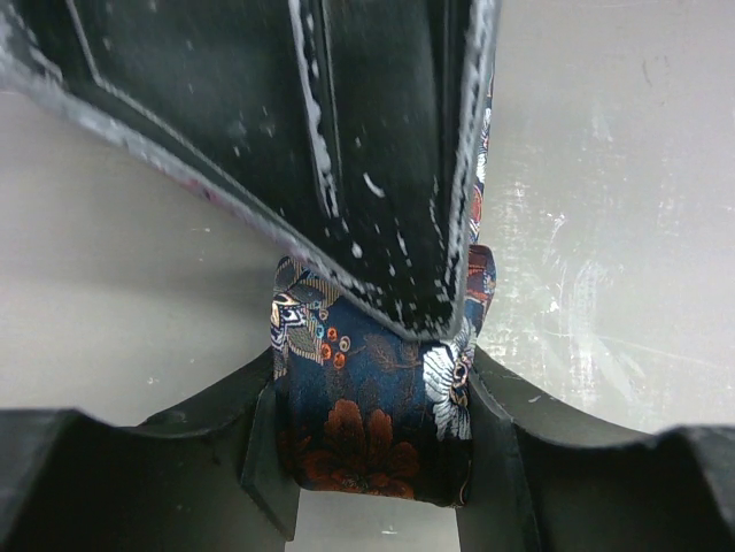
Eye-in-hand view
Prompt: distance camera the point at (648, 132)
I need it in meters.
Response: 0.153 meters

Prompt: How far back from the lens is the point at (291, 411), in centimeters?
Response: 9.5 centimeters

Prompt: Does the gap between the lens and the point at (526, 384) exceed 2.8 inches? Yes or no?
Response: Yes

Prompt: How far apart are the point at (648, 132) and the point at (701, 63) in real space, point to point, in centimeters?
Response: 3.0 centimeters

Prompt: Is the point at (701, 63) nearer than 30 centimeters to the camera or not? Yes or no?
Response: Yes

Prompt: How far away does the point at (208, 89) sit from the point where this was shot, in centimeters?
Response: 6.6 centimeters

